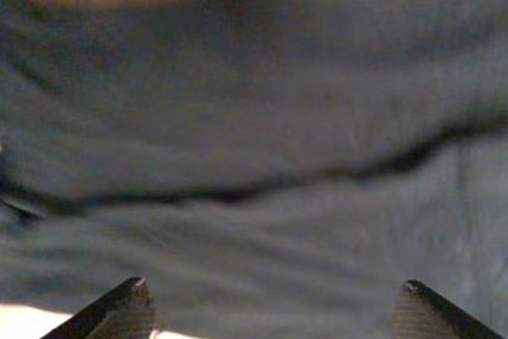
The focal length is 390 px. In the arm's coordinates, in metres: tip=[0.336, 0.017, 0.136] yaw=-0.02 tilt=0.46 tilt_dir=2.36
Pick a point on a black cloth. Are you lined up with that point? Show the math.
Black cloth: at (303, 139)
Where the gripper would land: (354, 192)
Offset right in the image ~ -0.032 m
Offset up in the image ~ 0.030 m
Image right, in the arm's axes = (cos(yaw), sin(yaw)) = (cos(-0.02), sin(-0.02)) = (1.000, -0.020)
Image up, in the arm's axes = (-sin(yaw), cos(yaw)) = (0.020, 1.000)
Move = offset right * image right + offset up * image up = -0.032 * (1.000, -0.020) + 0.030 * (0.020, 1.000) = (-0.031, 0.031) m
New position = tip + move = (0.336, 0.017) + (-0.031, 0.031) = (0.305, 0.048) m
Length of the move = sqrt((-0.031)**2 + 0.031**2) = 0.044 m
Lined up (within 0.02 m)? 0.044 >= 0.02, so no
